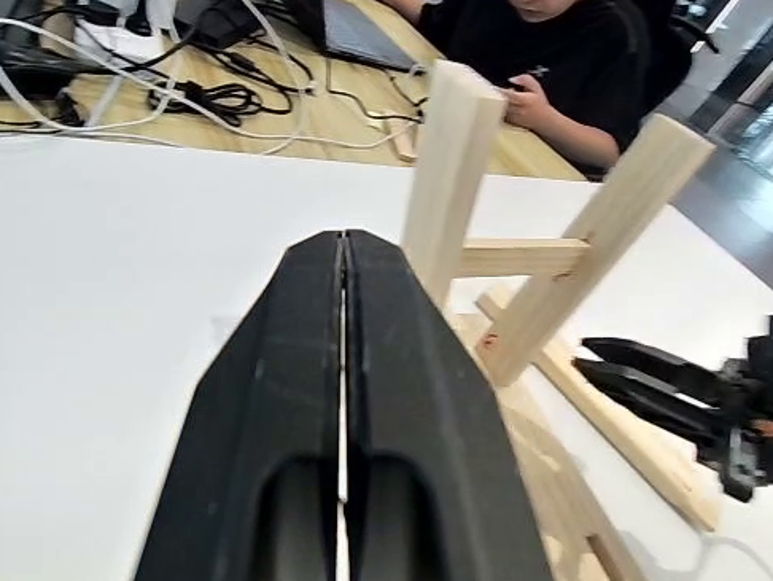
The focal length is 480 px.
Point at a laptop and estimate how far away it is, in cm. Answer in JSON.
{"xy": [365, 42], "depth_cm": 96.4}
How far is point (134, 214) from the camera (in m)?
0.390
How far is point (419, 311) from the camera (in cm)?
7.0
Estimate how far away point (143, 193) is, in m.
0.411
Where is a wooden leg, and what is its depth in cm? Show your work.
Pixel: (455, 134)
Edge pixels: (413, 179), (476, 191)
Size in the image = sqrt((476 - 413)^2 + (191 - 179)^2) = 64 px
Real size ≈ 3.0 cm
Depth = focal length * real size / size in the image = 480 * 3.0 / 64 = 22.5 cm
